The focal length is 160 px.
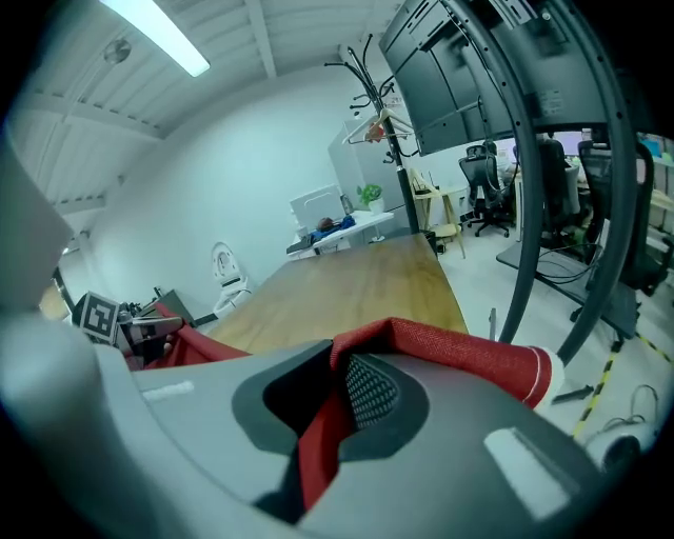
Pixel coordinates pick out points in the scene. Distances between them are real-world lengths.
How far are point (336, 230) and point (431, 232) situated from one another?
72.5 centimetres

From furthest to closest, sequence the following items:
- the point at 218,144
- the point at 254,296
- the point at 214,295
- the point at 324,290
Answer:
the point at 214,295, the point at 218,144, the point at 254,296, the point at 324,290

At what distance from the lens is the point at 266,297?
44.8 centimetres

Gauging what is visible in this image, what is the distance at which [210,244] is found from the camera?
1614mm

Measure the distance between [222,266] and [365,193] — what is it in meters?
1.82

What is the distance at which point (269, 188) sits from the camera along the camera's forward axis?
155.7 centimetres

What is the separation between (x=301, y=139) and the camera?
1432 mm

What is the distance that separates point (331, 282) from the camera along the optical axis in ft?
1.31

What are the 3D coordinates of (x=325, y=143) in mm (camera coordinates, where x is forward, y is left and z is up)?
(1490, 152, 1323)

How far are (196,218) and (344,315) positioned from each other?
7.229ft

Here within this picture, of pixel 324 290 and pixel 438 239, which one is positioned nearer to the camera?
pixel 324 290

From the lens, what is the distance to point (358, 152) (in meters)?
1.09

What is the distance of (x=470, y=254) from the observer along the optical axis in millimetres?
1399

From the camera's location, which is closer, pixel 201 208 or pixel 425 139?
pixel 425 139

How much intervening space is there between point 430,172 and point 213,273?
280.6 cm

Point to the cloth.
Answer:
[454,354]

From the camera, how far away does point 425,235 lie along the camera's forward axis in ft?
3.44

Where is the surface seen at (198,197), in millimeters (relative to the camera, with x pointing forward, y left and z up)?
(1407, 1654, 783)
